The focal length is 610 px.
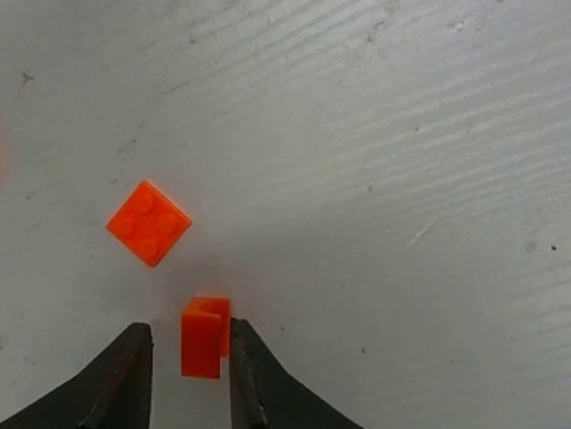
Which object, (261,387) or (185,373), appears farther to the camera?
(185,373)

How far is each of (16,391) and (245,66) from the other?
109 mm

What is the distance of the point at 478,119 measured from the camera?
14.6 centimetres

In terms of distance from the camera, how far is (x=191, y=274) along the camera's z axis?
0.15 metres

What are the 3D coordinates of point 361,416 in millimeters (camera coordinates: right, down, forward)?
(19, 52, 157)

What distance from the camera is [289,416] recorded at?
0.09 m

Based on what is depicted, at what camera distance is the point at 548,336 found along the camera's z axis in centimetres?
15.2

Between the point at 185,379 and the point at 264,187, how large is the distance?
56 millimetres

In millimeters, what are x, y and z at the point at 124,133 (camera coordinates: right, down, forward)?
(-40, -20, 149)

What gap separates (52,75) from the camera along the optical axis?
14.8 centimetres

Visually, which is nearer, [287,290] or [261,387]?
[261,387]

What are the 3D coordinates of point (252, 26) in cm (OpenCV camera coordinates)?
(-0.8, -4.4, 14.5)

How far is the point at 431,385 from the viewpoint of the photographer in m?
0.15

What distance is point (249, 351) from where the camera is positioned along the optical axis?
11.6 centimetres

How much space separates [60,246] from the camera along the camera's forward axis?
0.505 feet

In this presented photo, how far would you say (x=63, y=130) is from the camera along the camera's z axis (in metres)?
0.15

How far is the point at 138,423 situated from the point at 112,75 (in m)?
0.08

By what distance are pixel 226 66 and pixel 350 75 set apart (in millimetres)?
29

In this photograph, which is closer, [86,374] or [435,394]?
[86,374]

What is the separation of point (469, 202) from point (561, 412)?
58 mm
